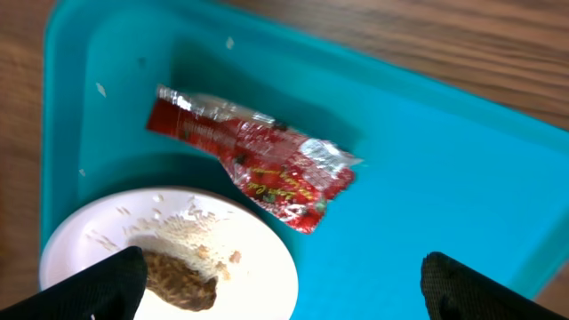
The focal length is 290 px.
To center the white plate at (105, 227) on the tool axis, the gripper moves 132 mm to the left and 64 mm down.
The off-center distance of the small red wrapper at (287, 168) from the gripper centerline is 2 mm to the right.
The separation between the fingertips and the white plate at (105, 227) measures 176 mm.
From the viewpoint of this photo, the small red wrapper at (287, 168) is 176 mm away.
